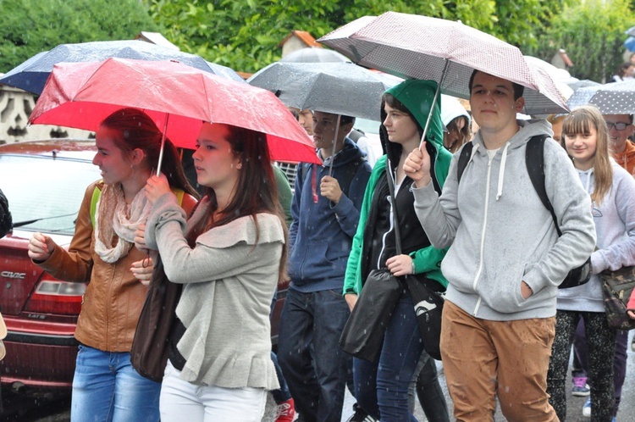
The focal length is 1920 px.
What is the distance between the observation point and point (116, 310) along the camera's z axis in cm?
824

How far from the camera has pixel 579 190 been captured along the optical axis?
825cm

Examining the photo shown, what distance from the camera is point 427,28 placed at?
8477 millimetres

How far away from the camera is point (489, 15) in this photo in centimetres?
3375

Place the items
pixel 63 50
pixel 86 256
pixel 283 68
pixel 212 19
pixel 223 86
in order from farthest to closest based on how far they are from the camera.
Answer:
pixel 212 19 > pixel 283 68 > pixel 63 50 > pixel 86 256 > pixel 223 86

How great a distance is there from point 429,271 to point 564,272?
1483 mm

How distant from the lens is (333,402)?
436 inches

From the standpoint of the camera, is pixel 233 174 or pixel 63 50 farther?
pixel 63 50

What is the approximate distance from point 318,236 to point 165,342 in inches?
155

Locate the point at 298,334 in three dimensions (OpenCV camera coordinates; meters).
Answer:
(-0.11, 0.73, 11.36)

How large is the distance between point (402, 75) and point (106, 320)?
9.19ft

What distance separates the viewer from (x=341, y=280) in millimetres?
11219

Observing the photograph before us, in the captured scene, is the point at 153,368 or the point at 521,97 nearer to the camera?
the point at 153,368

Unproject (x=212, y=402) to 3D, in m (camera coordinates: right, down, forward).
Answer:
(-0.40, 0.73, 7.38)

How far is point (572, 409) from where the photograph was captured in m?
13.9

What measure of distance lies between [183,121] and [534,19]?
2840cm

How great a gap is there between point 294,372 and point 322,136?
1.45 meters

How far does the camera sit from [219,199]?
7746mm

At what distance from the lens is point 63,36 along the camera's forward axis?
23.0 meters

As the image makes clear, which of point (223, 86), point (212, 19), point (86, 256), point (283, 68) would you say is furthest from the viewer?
point (212, 19)

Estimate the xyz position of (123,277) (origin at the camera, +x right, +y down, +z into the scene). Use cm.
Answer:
(-84, 29, 829)

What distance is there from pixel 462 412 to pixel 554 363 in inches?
100
